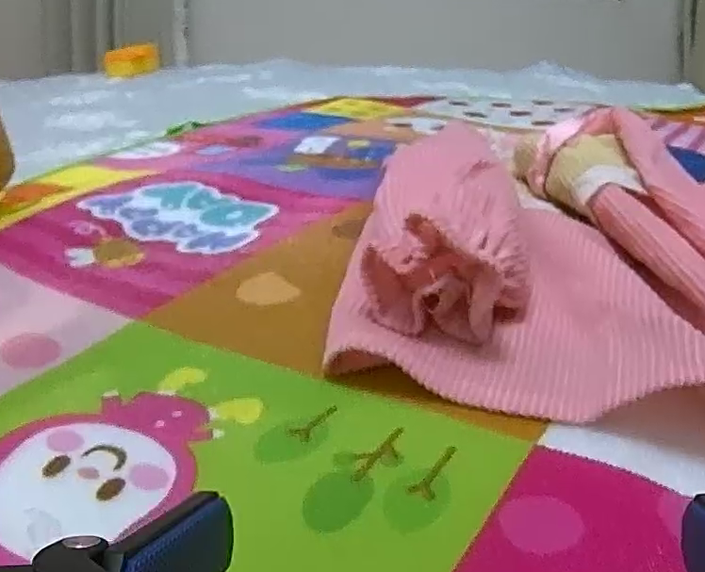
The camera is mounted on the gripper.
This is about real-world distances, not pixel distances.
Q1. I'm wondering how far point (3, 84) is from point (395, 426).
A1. About 1634mm.

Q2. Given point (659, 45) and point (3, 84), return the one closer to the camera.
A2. Point (3, 84).

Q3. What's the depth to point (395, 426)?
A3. About 234mm.

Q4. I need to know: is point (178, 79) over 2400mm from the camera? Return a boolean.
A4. False

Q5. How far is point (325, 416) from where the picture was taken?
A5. About 242mm.

